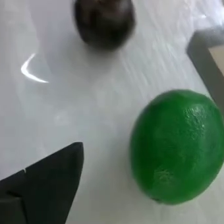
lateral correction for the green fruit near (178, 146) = Right.
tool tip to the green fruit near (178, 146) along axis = 17 mm.
